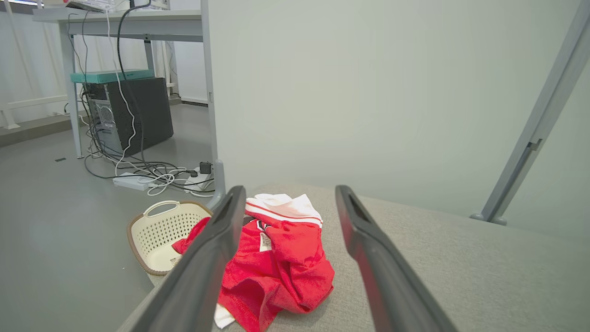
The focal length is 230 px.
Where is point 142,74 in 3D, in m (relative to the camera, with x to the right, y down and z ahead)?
(-1.027, -0.689, 1.486)

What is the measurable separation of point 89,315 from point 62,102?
234.2 centimetres

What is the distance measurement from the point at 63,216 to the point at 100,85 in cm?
77.9

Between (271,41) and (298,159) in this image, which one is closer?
(271,41)

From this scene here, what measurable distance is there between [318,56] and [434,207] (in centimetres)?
61.9

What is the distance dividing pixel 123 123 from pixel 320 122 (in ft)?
4.382

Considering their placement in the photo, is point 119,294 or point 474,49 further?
point 119,294

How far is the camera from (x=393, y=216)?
0.447 meters

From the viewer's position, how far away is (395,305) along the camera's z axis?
0.187 ft

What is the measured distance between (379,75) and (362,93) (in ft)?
0.209

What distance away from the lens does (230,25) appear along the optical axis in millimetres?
704

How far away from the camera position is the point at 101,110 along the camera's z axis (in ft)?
4.358

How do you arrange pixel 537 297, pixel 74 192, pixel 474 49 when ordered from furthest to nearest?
pixel 74 192, pixel 474 49, pixel 537 297

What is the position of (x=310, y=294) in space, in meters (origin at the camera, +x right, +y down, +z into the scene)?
(0.016, 0.123, 0.234)

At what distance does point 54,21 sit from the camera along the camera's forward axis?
3.277ft

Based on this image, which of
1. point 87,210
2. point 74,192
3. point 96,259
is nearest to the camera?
point 96,259

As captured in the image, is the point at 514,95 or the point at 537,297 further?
the point at 514,95

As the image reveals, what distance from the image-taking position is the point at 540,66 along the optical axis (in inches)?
20.72

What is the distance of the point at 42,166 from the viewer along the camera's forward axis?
1.279 meters

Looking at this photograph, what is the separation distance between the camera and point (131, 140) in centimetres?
147.8

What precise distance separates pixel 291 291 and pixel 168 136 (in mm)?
1993

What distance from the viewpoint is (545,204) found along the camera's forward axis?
2.139 feet

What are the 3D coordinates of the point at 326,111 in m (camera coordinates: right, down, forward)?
(0.101, -0.212, 0.737)
